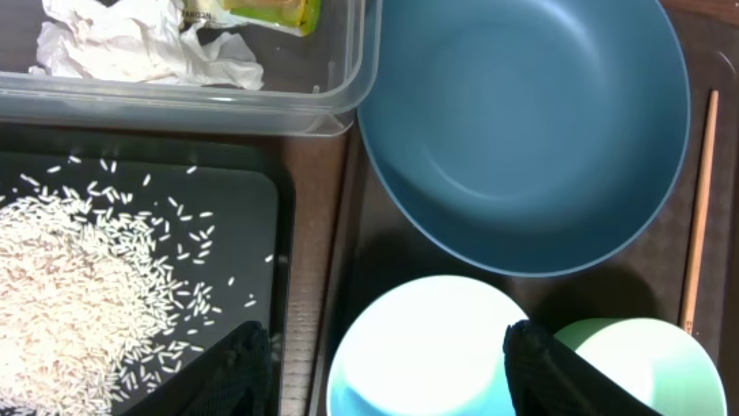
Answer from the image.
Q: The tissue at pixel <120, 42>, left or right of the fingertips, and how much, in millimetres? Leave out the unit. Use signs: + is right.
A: -129
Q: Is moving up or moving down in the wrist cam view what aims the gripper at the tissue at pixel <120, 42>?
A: up
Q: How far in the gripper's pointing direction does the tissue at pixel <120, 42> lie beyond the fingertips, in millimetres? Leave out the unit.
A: 153
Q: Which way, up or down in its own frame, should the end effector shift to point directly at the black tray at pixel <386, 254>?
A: down
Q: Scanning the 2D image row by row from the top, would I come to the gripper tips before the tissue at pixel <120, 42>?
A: no
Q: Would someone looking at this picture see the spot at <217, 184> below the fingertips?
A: no
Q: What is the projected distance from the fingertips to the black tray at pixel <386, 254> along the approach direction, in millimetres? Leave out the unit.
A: 157
